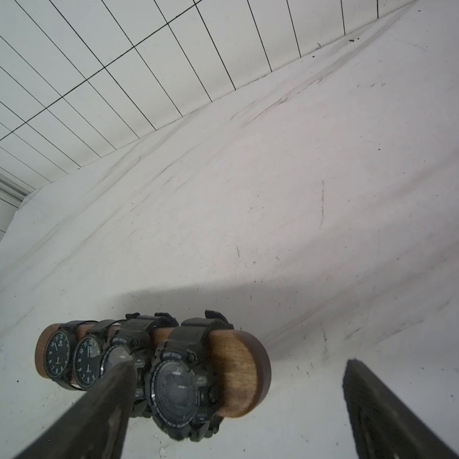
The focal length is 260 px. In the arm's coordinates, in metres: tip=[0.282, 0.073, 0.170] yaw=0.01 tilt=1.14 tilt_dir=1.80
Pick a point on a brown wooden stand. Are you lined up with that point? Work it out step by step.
Brown wooden stand: pixel (239, 357)
Spot straight below the gripper: (322, 406)
Error right in the picture ~ -0.035 m
Error up in the picture ~ 0.022 m
Picture right, in the arm's axes = (cos(yaw), sin(yaw)) = (cos(0.01), sin(0.01)) = (1.000, 0.010)
Picture up, in the arm's axes = (-sin(yaw), cos(yaw)) = (-0.010, 1.000)
Move = error right * picture right + error up * picture up = -0.035 * (1.000, 0.010) + 0.022 * (-0.010, 1.000) = (-0.035, 0.022) m
New position = tip + move = (0.282, 0.073) + (-0.035, 0.022) = (0.247, 0.095) m
Distance to move = sqrt((-0.035)**2 + 0.022**2) = 0.041 m
Lined up (within 0.02 m)? 0.041 >= 0.02, so no
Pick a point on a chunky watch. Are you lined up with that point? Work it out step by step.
Chunky watch: pixel (61, 343)
Spot straight below the gripper: (322, 406)
Error right in the picture ~ -0.227 m
Error up in the picture ~ 0.047 m
Picture right, in the arm's axes = (cos(yaw), sin(yaw)) = (cos(0.01), sin(0.01)) = (1.000, 0.010)
Picture up, in the arm's axes = (-sin(yaw), cos(yaw)) = (-0.010, 1.000)
Move = error right * picture right + error up * picture up = -0.227 * (1.000, 0.010) + 0.047 * (-0.010, 1.000) = (-0.227, 0.045) m
New position = tip + move = (0.282, 0.073) + (-0.227, 0.045) = (0.055, 0.118) m
Distance to move = sqrt((-0.227)**2 + 0.045**2) = 0.231 m
Lined up (within 0.02 m)? 0.231 >= 0.02, so no
